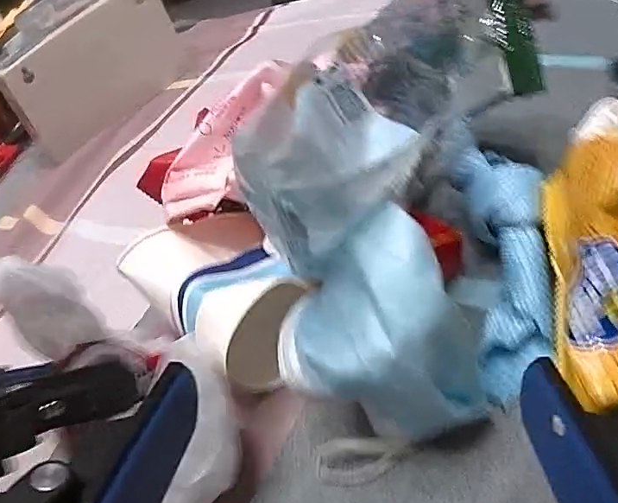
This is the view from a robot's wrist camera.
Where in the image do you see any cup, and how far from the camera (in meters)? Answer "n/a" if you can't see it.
x=231, y=317, 0.200 m

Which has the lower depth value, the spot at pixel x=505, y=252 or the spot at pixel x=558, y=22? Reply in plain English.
Looking at the spot at pixel x=505, y=252 and the spot at pixel x=558, y=22, the camera sits closer to the spot at pixel x=505, y=252.

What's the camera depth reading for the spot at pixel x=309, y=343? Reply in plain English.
The estimated depth of the spot at pixel x=309, y=343 from the camera is 0.167 m.

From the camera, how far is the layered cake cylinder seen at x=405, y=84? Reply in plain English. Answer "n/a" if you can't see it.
n/a

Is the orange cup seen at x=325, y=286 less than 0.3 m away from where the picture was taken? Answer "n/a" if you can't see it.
n/a

